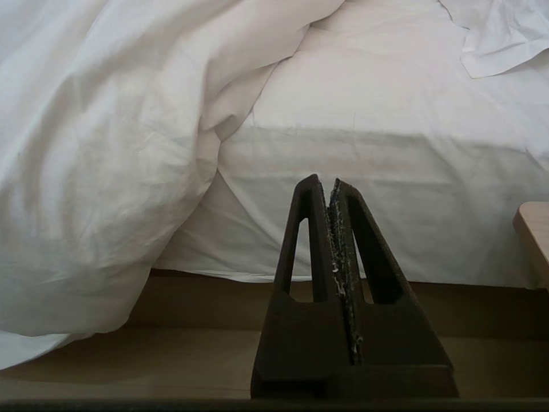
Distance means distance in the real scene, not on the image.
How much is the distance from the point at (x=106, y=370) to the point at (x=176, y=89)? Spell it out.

sixty-four centimetres

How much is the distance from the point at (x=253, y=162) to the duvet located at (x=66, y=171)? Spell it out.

eighteen centimetres

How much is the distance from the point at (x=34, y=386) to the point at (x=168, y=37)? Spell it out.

seventy-four centimetres

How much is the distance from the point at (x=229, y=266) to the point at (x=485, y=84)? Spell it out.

thirty-eight centimetres

